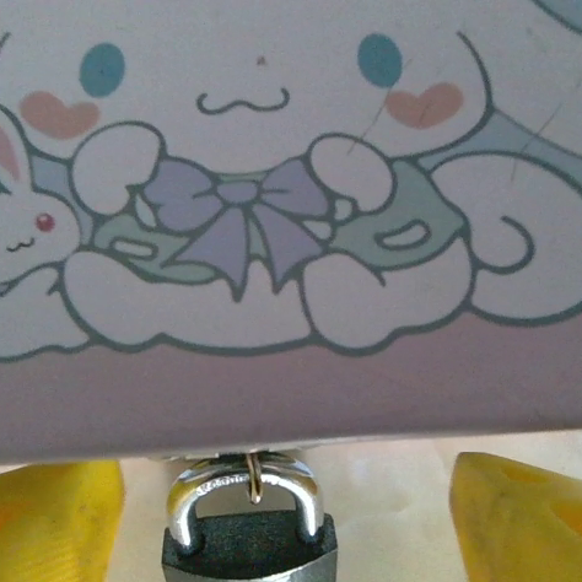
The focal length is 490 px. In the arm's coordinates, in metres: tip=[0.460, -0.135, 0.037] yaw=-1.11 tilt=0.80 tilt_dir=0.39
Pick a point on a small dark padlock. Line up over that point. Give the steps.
Small dark padlock: pixel (249, 544)
Where the gripper would land: (287, 475)
Gap right in the image ≈ -0.006 m
Gap up in the image ≈ -0.013 m
Image right, in the arm's axes = (cos(yaw), sin(yaw)) = (cos(-1.11), sin(-1.11)) = (0.445, -0.896)
Image up, in the arm's axes = (-sin(yaw), cos(yaw)) = (0.896, 0.445)
Move = gap right × image right + gap up × image up = -0.006 × (0.445, -0.896) + (-0.013) × (0.896, 0.445) = (-0.014, 0.000) m
New position = tip + move = (0.460, -0.135) + (-0.014, 0.000) = (0.446, -0.135) m
Length of the move = √((-0.014)² + 0.000²) = 0.014 m
Lined up to begin with (within 0.02 m)? 0.014 < 0.02, so yes
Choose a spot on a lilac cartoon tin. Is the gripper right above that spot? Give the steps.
Lilac cartoon tin: pixel (268, 221)
Where the gripper would land: (287, 475)
Gap right in the image ≈ -0.006 m
Gap up in the image ≈ 0.026 m
Image right, in the arm's axes = (cos(yaw), sin(yaw)) = (cos(-1.11), sin(-1.11)) = (0.445, -0.896)
Image up, in the arm's axes = (-sin(yaw), cos(yaw)) = (0.896, 0.445)
Move = gap right × image right + gap up × image up = -0.006 × (0.445, -0.896) + 0.026 × (0.896, 0.445) = (0.021, 0.017) m
New position = tip + move = (0.460, -0.135) + (0.021, 0.017) = (0.481, -0.118) m
Length of the move = √(0.021² + 0.017²) = 0.027 m
Lined up (within 0.02 m)? 0.027 ≥ 0.02, so no
